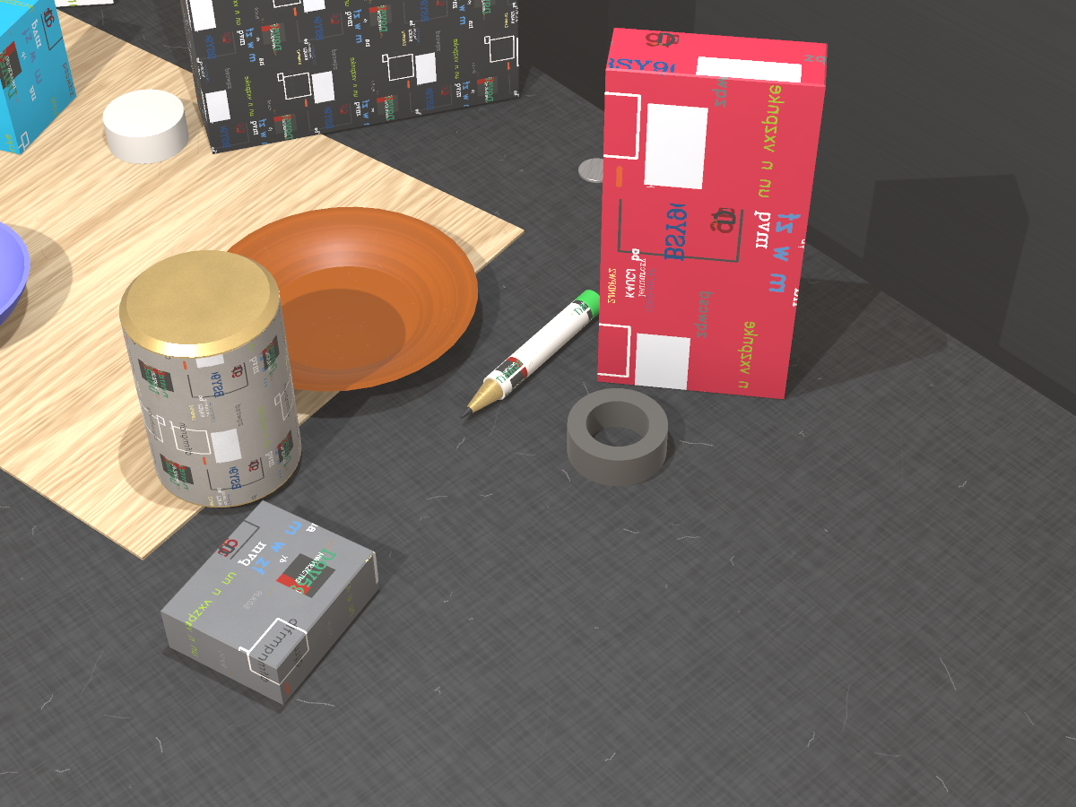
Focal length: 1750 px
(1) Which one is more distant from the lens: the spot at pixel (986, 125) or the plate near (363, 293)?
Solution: Looks like the spot at pixel (986, 125).
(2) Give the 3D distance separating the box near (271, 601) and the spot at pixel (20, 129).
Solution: About 41.9 centimetres, straight-line.
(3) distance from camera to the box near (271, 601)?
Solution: 79.2 centimetres.
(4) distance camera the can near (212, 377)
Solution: Roughly 80.0 centimetres.
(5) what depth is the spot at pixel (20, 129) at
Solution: 106.3 centimetres.
